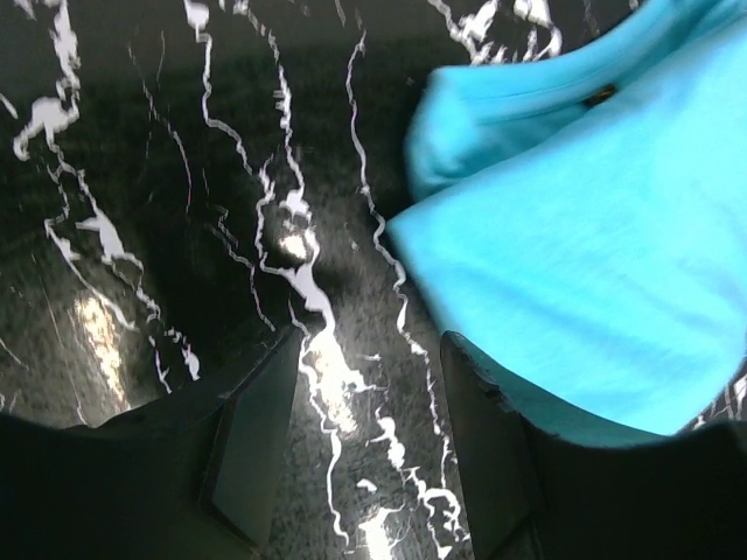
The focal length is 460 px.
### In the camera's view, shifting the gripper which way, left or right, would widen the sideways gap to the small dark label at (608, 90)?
Left.

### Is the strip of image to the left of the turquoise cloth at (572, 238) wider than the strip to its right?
Yes.

